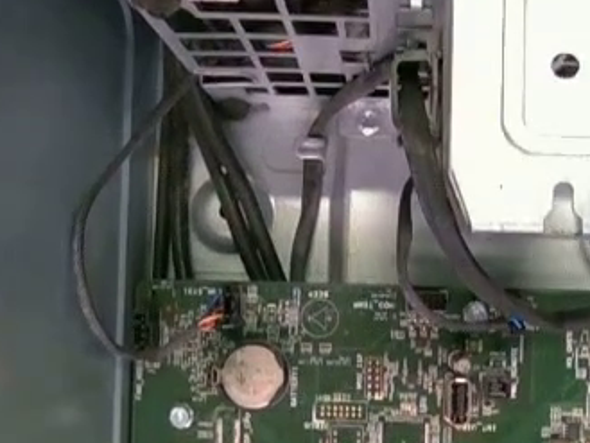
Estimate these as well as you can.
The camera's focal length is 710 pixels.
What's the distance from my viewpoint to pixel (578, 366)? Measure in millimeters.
217 mm.

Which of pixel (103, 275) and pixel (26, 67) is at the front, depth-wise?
Pixel (26, 67).

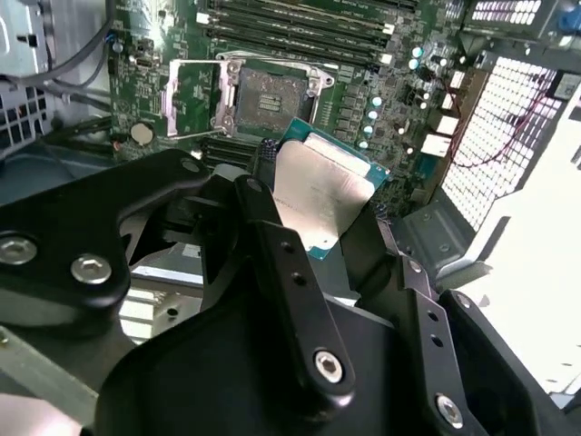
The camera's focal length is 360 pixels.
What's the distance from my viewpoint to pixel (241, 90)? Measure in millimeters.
315 mm.

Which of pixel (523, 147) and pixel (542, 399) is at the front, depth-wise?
Pixel (542, 399).

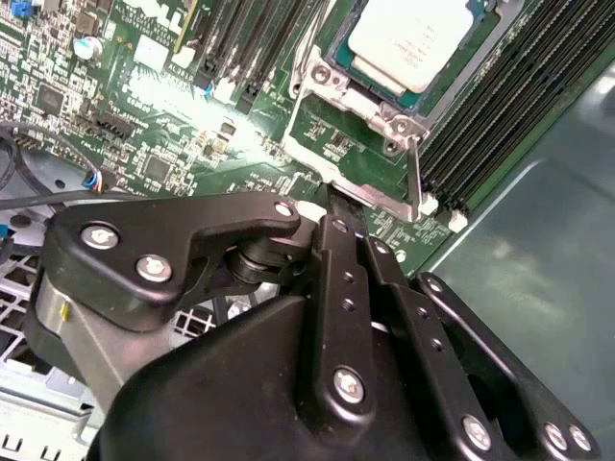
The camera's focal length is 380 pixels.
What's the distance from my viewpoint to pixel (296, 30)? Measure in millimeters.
168 mm.

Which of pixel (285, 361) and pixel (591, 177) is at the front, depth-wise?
Pixel (285, 361).

